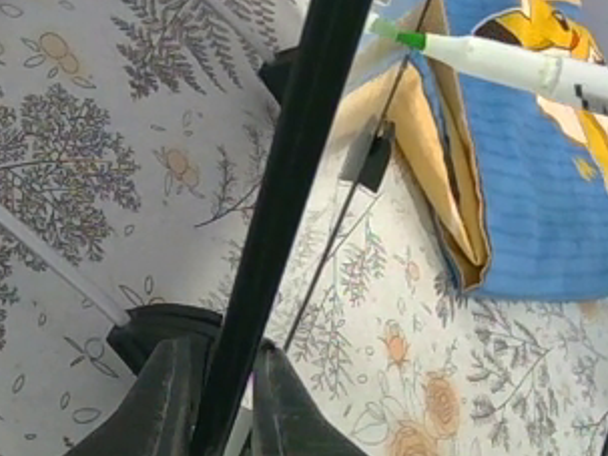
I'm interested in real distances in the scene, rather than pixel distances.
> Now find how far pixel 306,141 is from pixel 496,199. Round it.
Around 16 inches, point to point.
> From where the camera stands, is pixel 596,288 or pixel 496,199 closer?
Should be pixel 496,199.
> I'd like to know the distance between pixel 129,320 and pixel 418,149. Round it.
About 8 inches, straight-line.
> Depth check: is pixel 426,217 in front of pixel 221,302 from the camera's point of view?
No
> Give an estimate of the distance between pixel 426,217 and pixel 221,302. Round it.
The distance is about 7 inches.
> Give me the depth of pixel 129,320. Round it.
Approximately 11 inches.
